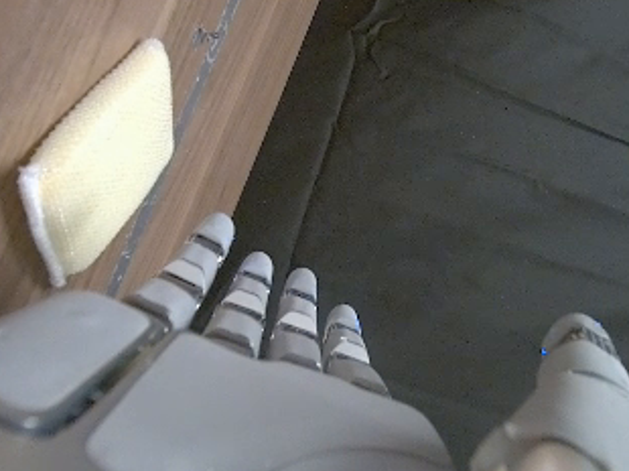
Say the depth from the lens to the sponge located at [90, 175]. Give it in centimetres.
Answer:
Its depth is about 20.2 centimetres.
